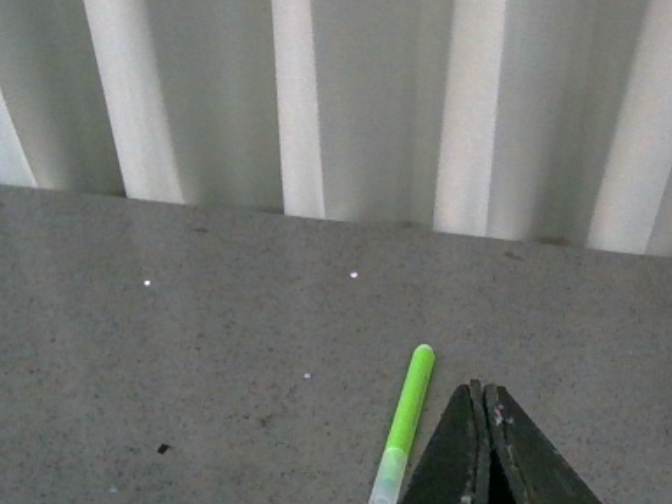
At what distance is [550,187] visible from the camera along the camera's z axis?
2.048 feet

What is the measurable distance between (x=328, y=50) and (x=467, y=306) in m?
0.23

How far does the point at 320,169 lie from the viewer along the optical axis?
2.040 ft

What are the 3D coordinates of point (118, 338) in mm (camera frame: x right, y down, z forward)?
(-157, 63, 526)

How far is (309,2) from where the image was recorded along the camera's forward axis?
53.6 centimetres

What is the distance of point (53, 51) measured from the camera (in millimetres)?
659

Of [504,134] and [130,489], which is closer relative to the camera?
[130,489]

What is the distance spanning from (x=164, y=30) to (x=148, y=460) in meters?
0.35

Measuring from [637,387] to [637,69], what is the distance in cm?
25.0

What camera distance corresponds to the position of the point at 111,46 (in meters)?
0.60

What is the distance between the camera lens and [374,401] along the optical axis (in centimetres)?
46.5

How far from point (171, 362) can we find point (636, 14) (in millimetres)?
434

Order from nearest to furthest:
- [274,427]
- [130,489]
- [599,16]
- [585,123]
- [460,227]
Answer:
[130,489] < [274,427] < [599,16] < [585,123] < [460,227]

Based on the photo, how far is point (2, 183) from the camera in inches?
28.79

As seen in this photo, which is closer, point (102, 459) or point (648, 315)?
point (102, 459)

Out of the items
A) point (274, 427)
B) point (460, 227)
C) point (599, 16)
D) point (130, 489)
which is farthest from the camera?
point (460, 227)

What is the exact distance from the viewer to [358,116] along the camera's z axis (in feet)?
2.00

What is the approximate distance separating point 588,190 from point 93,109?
18.38 inches

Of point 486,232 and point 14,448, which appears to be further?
point 486,232

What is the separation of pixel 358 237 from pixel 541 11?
247mm

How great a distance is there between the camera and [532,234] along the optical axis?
25.48 inches

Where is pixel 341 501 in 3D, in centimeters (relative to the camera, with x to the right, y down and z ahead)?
(0.4, 14.3, 40.0)

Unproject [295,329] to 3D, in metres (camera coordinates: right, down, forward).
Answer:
(-0.029, 0.058, 0.531)
